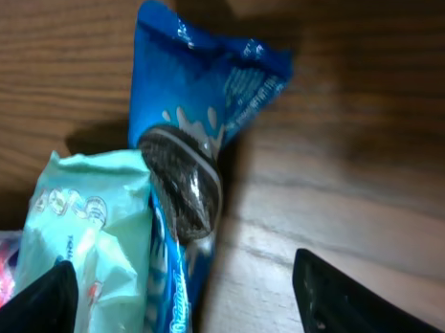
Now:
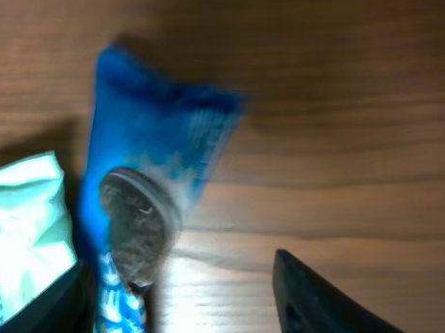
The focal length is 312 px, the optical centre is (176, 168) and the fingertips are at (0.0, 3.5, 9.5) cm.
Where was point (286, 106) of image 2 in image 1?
out of view
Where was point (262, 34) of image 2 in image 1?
out of view
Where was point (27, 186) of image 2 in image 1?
[120, 173]
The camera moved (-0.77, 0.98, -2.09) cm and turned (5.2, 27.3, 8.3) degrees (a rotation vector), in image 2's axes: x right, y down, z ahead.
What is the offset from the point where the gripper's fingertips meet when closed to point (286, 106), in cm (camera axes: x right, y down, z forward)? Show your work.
Same point in image 1: out of view, so can't triangulate
Estimated depth ≈ 14.2 cm
Right of the camera = (x − centre x) × depth / focal length = (286 − 176) × 14.2 / 312 = 5.0 cm
Down from the camera = (y − centre y) × depth / focal length = (106 − 168) × 14.2 / 312 = -2.8 cm
Offset = (right, down, depth) − fingertips = (5.0, -2.8, 14.2) − (0.0, 3.5, 9.5) = (5.0, -6.3, 4.7) cm
Is that point where the fingertips would close? no
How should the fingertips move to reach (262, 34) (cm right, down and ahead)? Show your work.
Same point in image 1: out of view, so can't triangulate
Estimated depth ≈ 13.6 cm
Right of the camera = (x − centre x) × depth / focal length = (262 − 176) × 13.6 / 312 = 3.7 cm
Down from the camera = (y − centre y) × depth / focal length = (34 − 168) × 13.6 / 312 = -5.8 cm
Offset = (right, down, depth) − fingertips = (3.7, -5.8, 13.6) − (0.0, 3.5, 9.5) = (3.7, -9.3, 4.1) cm
Is that point where the fingertips would close? no
